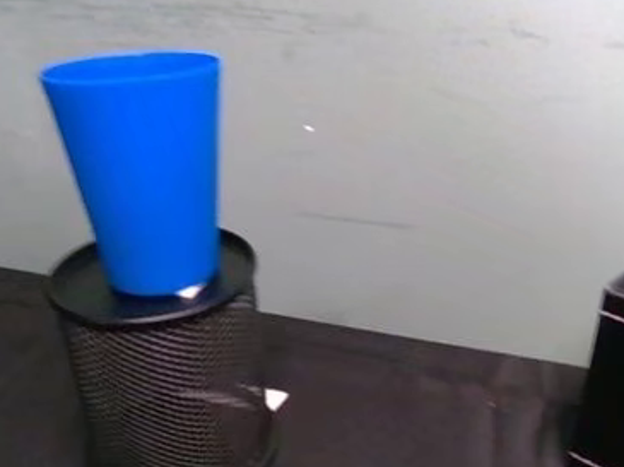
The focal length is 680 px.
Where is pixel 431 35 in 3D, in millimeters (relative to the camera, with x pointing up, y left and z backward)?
(167, -101, -581)

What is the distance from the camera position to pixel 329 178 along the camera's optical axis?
2.215ft

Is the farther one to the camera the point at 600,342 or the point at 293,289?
the point at 293,289

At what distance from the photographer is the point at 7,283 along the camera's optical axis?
1.563 feet

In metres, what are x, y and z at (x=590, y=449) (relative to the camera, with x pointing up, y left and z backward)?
(-0.092, -0.119, -0.279)

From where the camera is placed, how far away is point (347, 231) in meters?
0.692

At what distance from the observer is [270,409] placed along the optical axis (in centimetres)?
33.9

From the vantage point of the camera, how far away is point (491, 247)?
637 millimetres

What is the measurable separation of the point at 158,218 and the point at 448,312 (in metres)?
0.493

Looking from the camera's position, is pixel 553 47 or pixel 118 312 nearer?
pixel 118 312

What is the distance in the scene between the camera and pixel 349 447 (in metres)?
0.311

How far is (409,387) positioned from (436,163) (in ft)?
1.037

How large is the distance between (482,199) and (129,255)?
436 millimetres

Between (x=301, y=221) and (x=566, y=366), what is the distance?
386 mm

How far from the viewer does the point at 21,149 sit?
82.3cm

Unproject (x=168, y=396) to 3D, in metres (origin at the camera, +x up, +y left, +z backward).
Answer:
(-0.062, 0.054, -0.252)

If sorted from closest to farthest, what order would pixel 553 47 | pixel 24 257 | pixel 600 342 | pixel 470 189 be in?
pixel 600 342 → pixel 553 47 → pixel 470 189 → pixel 24 257

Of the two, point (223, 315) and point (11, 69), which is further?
point (11, 69)

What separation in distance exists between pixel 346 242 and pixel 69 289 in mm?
457

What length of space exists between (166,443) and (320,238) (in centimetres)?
45.7

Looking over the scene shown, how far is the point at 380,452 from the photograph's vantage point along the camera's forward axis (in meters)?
0.307

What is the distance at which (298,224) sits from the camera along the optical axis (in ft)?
2.334

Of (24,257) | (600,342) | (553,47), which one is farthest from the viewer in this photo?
(24,257)
